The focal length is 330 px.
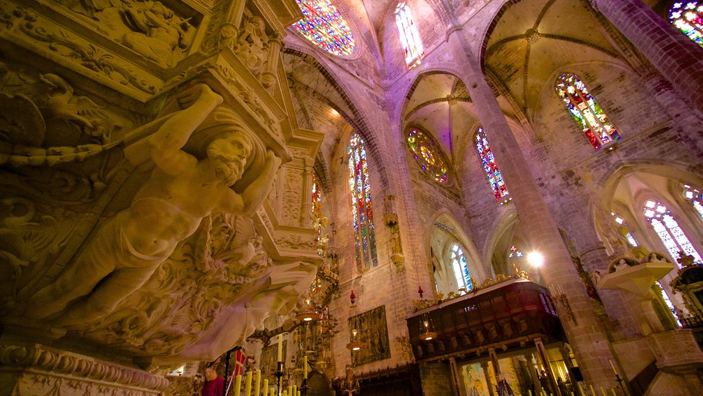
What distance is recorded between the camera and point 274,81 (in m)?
2.71

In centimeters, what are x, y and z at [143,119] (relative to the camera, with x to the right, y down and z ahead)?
(-113, -42, 178)

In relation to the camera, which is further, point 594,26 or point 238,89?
point 594,26

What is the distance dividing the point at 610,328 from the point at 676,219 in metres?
5.97

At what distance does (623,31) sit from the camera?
8.40 metres

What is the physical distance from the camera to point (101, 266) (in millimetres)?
1457

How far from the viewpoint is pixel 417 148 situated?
690 inches

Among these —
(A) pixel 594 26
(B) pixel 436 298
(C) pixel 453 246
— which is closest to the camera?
(B) pixel 436 298

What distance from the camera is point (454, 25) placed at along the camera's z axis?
1377 cm

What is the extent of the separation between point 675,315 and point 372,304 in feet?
33.5

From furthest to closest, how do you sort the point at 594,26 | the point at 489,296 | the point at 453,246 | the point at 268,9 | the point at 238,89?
the point at 453,246 > the point at 594,26 > the point at 489,296 > the point at 268,9 > the point at 238,89

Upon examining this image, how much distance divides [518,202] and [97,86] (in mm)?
9433

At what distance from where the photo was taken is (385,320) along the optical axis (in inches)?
432

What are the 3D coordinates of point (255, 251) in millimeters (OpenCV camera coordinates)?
(-667, 375, 2291)

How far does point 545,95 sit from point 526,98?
0.85 metres

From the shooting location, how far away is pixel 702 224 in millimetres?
12094

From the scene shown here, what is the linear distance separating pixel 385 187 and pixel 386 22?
11448mm

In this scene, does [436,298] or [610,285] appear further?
[436,298]

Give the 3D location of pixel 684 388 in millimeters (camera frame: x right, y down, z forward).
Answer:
(5775, 3308, 5711)

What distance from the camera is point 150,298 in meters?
1.81

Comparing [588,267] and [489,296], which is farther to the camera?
[588,267]

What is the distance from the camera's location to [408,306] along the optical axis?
34.7ft

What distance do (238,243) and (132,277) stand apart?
69 cm
